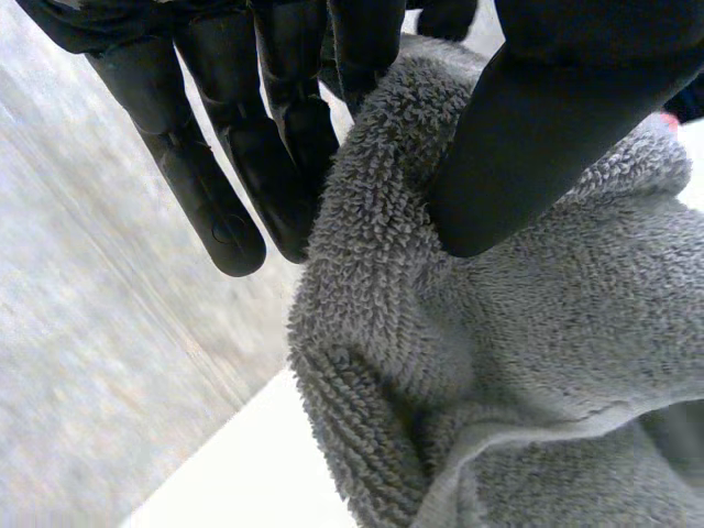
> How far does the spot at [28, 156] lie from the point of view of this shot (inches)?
Around 22.0 inches
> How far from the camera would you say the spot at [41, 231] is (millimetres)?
Around 560 millimetres
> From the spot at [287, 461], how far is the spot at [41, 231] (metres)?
Around 0.434 metres
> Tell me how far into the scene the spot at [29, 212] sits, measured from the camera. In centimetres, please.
Around 55.4 centimetres
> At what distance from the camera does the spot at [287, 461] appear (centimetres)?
Around 47.1 centimetres
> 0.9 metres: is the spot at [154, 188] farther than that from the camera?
No
